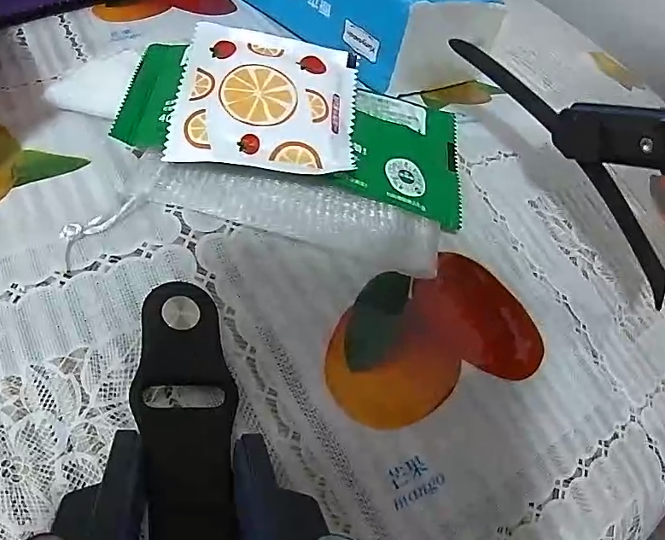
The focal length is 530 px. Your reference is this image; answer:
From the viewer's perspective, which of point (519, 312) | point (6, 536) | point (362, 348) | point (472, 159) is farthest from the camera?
point (472, 159)

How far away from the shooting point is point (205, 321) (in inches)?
5.45

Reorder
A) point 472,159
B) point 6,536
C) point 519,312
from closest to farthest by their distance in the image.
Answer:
point 6,536, point 519,312, point 472,159

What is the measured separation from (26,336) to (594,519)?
0.591ft

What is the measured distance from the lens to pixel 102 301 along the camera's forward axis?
13.7cm

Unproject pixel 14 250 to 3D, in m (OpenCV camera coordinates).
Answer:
(-0.096, -0.008, 0.139)

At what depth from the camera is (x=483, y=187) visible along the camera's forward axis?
0.220 meters

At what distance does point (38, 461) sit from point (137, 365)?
0.037 metres

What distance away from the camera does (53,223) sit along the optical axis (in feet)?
0.490

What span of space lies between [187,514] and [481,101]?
249 mm

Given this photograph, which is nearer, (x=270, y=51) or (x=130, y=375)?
(x=130, y=375)

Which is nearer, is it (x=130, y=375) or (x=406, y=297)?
(x=130, y=375)

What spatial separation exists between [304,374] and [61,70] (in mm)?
178

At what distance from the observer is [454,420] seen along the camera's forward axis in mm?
145

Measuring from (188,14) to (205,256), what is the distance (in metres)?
0.176

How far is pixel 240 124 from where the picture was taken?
6.51 inches

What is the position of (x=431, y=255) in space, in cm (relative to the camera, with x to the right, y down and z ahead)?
(3.4, -0.5, 17.4)

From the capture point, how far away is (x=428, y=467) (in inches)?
5.24

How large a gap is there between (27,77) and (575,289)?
0.253 meters

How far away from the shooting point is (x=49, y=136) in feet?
0.575

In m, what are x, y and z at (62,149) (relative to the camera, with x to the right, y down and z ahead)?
(-0.097, -0.047, 0.172)

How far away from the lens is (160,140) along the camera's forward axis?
163 millimetres

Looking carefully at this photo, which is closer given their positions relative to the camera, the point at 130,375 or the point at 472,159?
the point at 130,375
